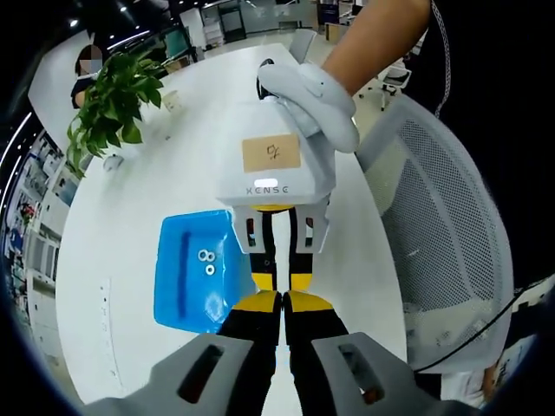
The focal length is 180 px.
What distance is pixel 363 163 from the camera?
34.2cm

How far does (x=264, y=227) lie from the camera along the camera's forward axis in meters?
0.162

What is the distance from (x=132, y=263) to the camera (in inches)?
10.80

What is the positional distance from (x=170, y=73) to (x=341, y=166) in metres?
1.705

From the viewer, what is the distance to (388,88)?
147.8 cm

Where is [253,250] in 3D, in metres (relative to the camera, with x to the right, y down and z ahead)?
(-0.025, 0.038, 0.164)

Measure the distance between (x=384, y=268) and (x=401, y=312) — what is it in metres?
0.079

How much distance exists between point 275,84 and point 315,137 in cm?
3.2

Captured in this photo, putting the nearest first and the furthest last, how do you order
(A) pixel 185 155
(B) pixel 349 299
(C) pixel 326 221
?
1. (C) pixel 326 221
2. (B) pixel 349 299
3. (A) pixel 185 155

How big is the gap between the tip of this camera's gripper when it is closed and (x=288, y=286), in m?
0.133

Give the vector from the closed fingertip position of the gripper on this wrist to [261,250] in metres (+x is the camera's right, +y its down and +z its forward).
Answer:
(-0.021, -0.020, 0.048)

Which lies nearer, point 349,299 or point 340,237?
point 349,299

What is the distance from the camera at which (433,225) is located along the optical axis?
0.215 m

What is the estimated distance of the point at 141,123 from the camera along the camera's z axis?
575mm

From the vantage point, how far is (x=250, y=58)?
794 millimetres

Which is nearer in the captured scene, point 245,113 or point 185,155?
point 245,113

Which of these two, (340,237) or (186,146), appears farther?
(186,146)

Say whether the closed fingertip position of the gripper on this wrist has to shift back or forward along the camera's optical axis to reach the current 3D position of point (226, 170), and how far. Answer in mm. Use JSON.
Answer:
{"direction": "back", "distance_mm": 36}

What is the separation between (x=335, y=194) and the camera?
0.301 m

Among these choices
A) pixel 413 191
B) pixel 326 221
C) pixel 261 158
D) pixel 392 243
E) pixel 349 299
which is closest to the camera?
pixel 261 158

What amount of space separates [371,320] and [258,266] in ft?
0.599

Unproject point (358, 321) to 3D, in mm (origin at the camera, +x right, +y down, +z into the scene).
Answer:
(107, 155, 202)

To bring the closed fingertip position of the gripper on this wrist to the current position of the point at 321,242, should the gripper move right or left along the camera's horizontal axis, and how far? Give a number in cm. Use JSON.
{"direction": "right", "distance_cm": 3.2}

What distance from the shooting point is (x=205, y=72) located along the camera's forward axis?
0.773 metres

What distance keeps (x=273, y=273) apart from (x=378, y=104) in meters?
2.221

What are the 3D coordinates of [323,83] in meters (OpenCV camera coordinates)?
(0.017, -0.051, 0.061)

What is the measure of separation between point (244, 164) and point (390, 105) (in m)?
0.305
